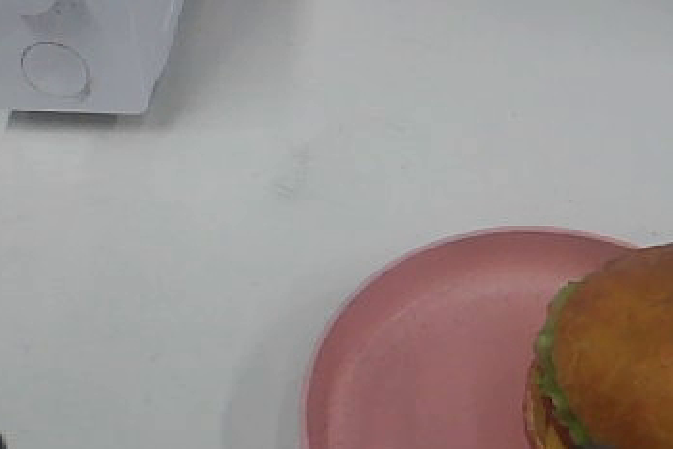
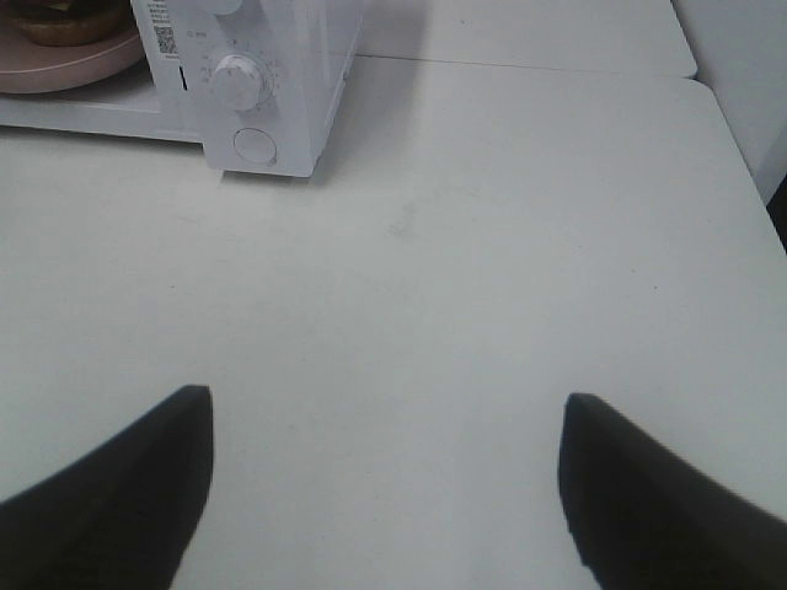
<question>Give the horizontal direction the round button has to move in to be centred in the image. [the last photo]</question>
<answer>right</answer>
